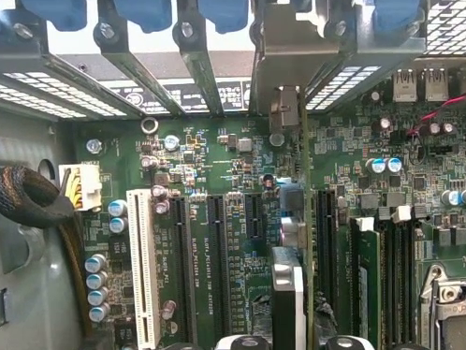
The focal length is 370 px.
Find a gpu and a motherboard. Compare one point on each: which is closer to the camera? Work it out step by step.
Gpu: pixel (287, 328), depth ≈ 13.3 cm
Motherboard: pixel (208, 216), depth ≈ 20.7 cm
Compare the depths: 13.3 < 20.7
Closer: gpu
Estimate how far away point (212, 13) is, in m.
0.09
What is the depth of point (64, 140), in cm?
19.6
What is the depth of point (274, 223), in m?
0.21
